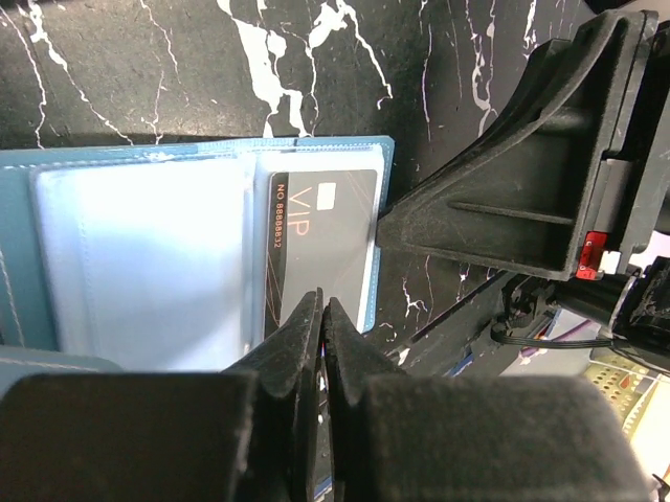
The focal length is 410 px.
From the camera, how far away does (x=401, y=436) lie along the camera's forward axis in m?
0.031

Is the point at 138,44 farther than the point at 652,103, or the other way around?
the point at 652,103

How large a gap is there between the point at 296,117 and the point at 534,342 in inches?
12.78

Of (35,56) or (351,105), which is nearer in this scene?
(35,56)

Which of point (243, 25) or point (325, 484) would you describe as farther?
point (325, 484)

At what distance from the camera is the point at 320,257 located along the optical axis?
17.0cm

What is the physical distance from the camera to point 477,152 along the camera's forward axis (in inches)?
6.79

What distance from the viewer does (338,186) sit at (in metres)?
0.164

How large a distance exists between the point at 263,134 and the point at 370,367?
0.101 meters

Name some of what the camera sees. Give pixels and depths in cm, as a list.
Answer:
- black credit card (319,236): 16.6 cm

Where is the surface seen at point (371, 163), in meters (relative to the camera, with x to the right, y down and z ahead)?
(0.018, -0.038, 0.174)

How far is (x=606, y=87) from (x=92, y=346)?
0.655 feet

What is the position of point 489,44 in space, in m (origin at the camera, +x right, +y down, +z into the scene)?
(0.087, -0.113, 0.219)

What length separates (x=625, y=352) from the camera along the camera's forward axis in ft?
1.123

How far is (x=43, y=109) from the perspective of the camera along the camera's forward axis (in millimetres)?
108

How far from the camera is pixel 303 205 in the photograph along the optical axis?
0.157 m

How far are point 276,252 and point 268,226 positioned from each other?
1.1 centimetres

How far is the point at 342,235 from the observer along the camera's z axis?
0.570 feet
